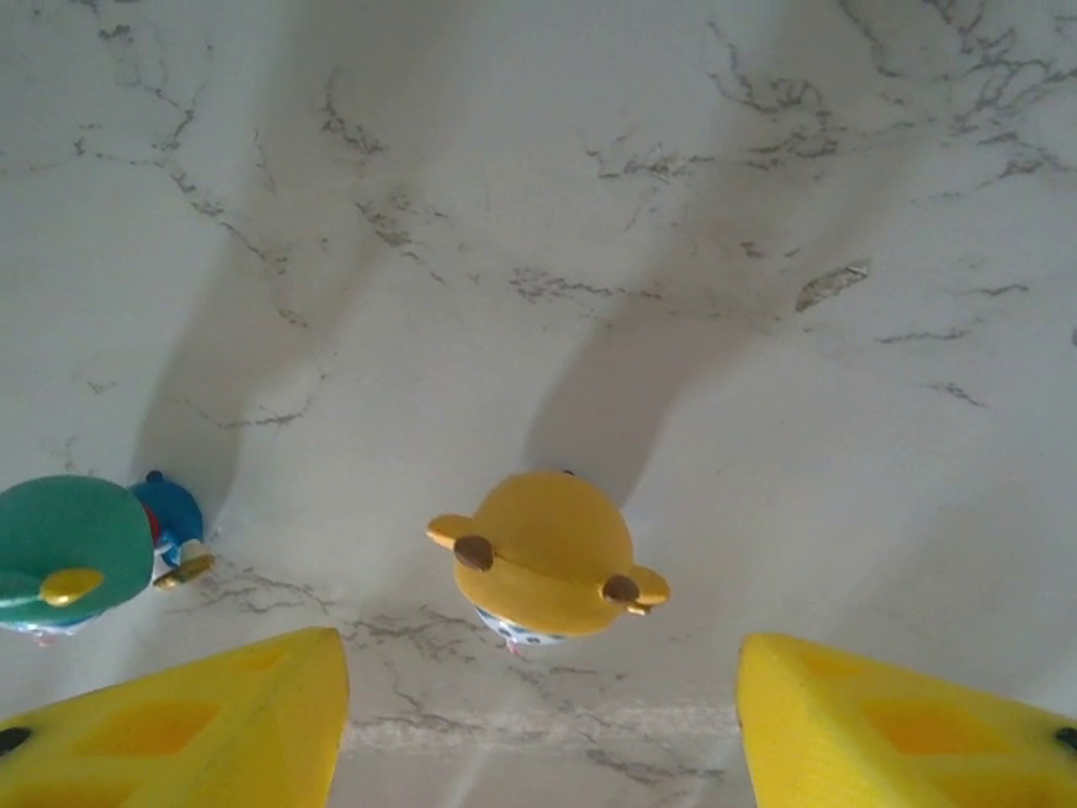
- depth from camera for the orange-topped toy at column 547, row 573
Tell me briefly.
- Measured from the camera, the orange-topped toy at column 547, row 573 is 0.099 meters away.
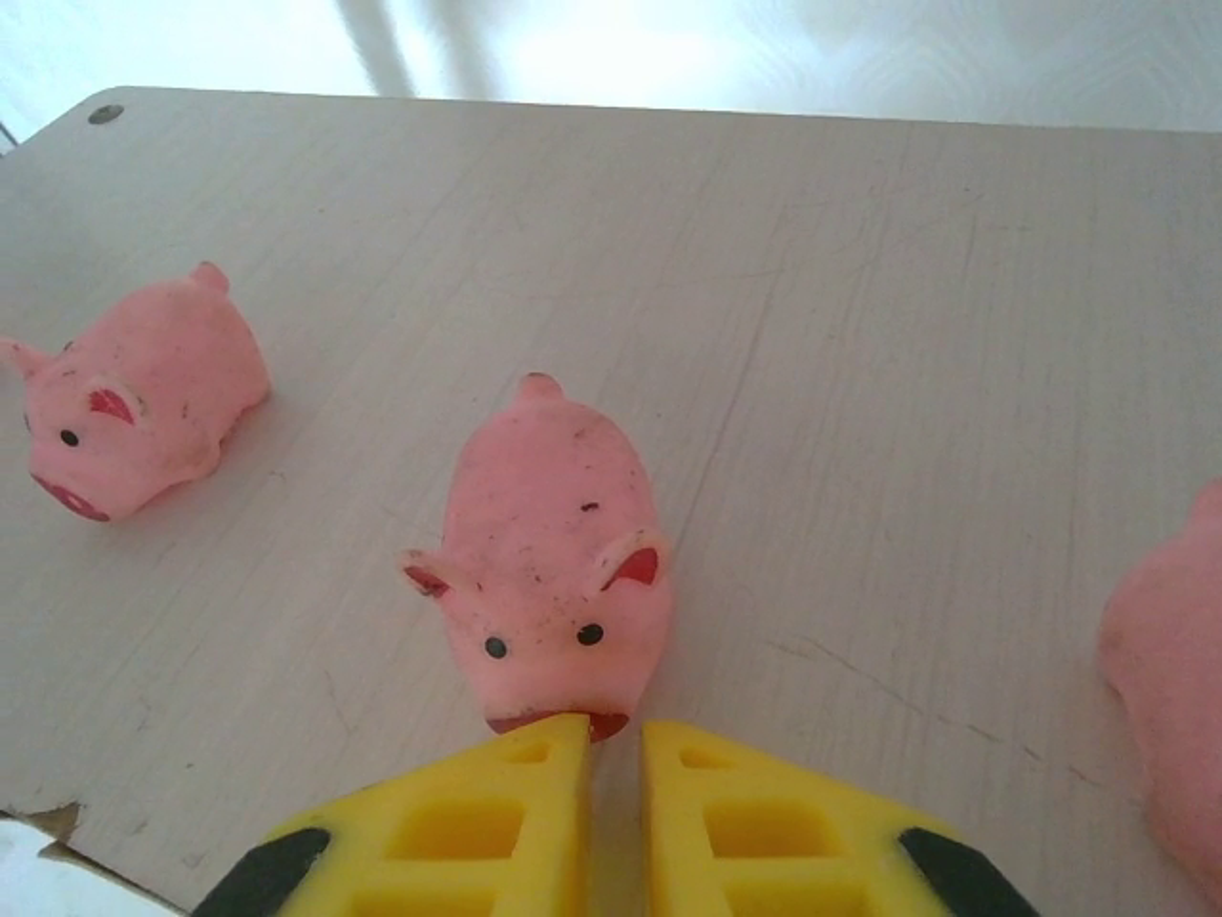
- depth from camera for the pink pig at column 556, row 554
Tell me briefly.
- Measured from the camera, the pink pig at column 556, row 554 is 0.090 meters away.
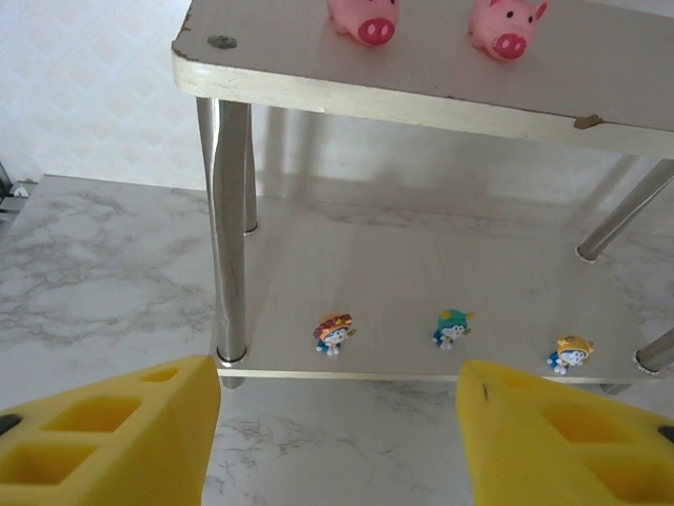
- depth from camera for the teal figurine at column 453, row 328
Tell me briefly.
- Measured from the camera, the teal figurine at column 453, row 328 is 0.404 meters away.
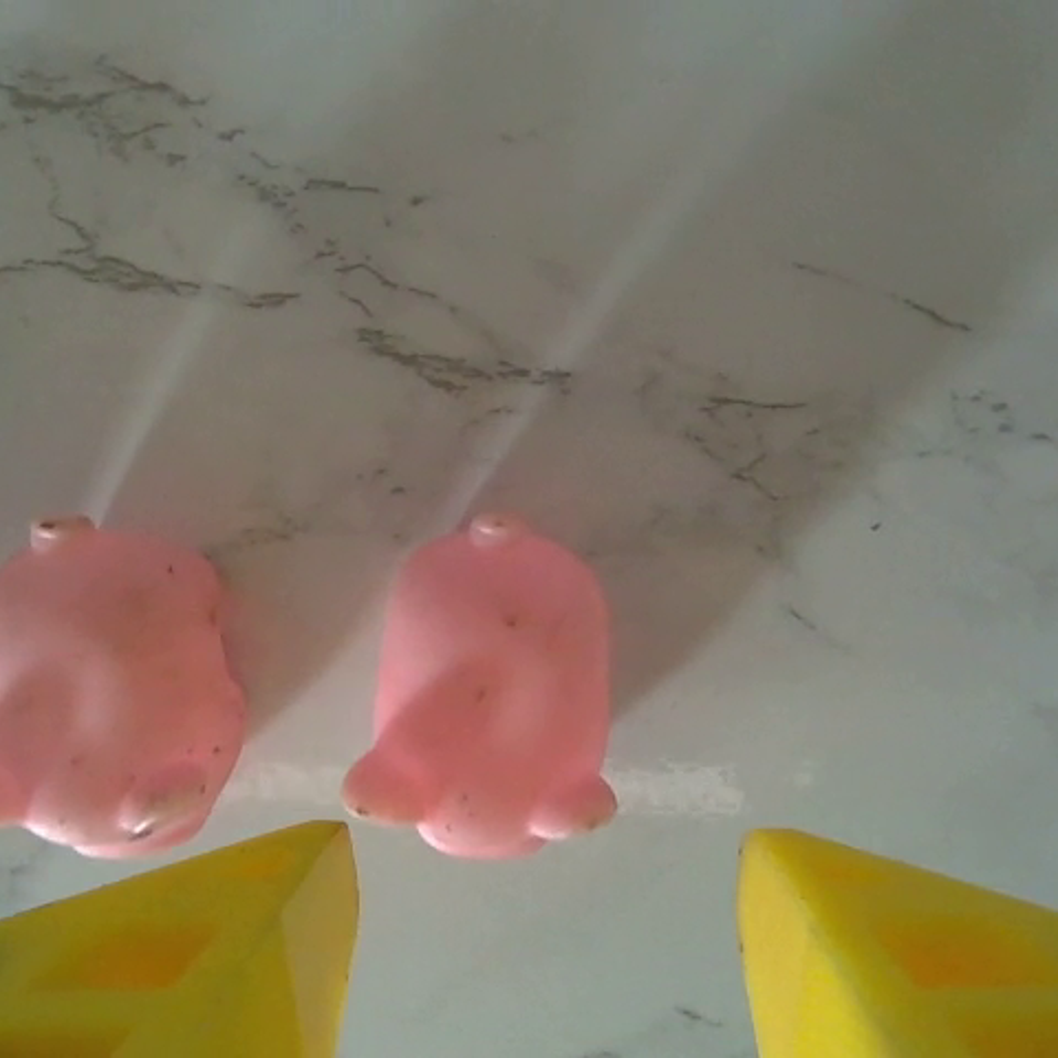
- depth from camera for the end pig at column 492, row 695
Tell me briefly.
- Measured from the camera, the end pig at column 492, row 695 is 0.107 meters away.
